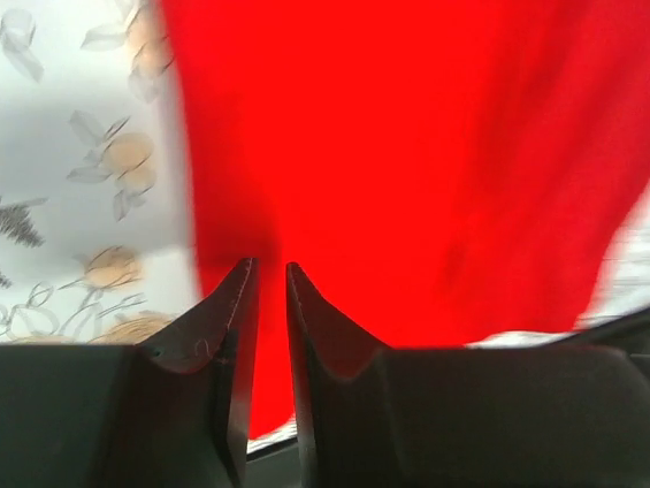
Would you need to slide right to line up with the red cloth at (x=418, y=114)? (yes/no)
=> Yes
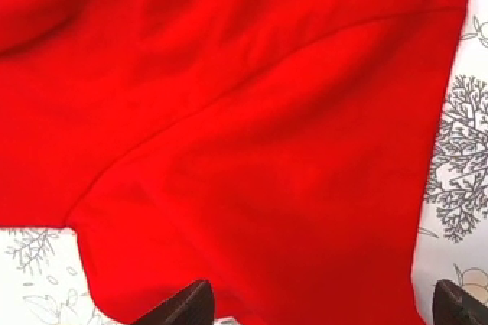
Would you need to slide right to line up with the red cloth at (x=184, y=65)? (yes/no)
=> No
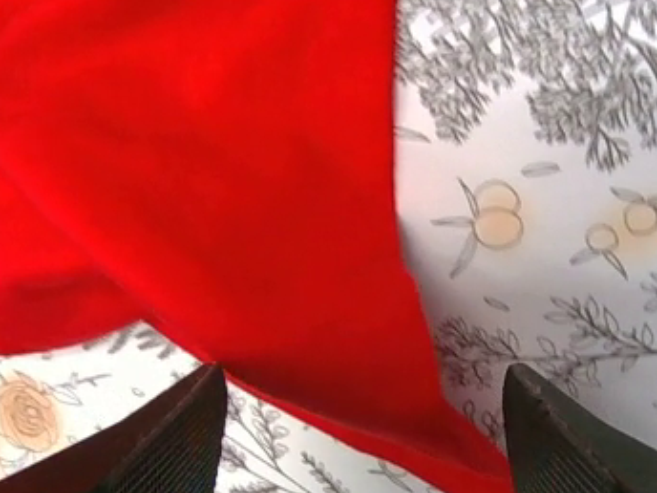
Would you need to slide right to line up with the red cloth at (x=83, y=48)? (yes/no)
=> No
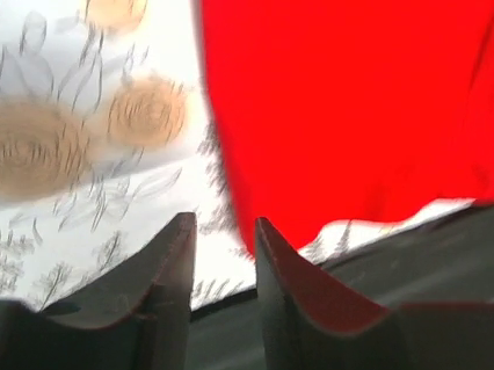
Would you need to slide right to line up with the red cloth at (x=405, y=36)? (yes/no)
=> Yes
